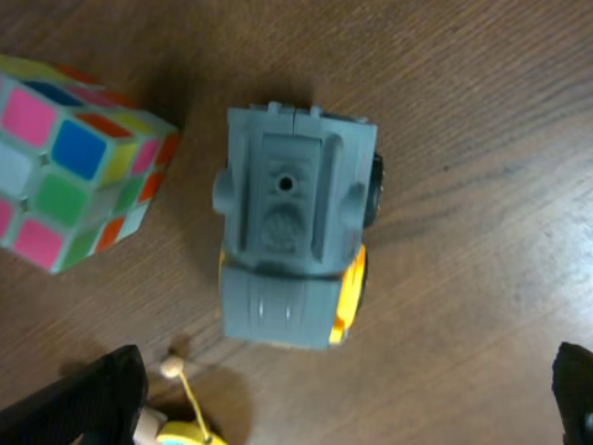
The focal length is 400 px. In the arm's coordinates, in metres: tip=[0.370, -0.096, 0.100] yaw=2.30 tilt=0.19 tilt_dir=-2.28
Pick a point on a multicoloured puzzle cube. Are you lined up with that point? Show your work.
Multicoloured puzzle cube: pixel (59, 153)
Going straight down, the gripper lands at: (342, 299)
Offset right in the picture ~ -0.094 m
Offset up in the picture ~ 0.046 m
Picture right, in the arm's axes = (cos(yaw), sin(yaw)) = (cos(2.30), sin(2.30)) = (-0.666, 0.746)
Picture up, in the arm's axes = (-sin(yaw), cos(yaw)) = (-0.746, -0.666)
Move = offset right * picture right + offset up * picture up = -0.094 * (-0.666, 0.746) + 0.046 * (-0.746, -0.666) = (0.028, -0.101) m
Goal = tip + move = (0.370, -0.096) + (0.028, -0.101) = (0.398, -0.197) m
Length of the move = sqrt(0.028**2 + (-0.101)**2) = 0.105 m
Lined up (within 0.02 m)? 0.105 >= 0.02, so no
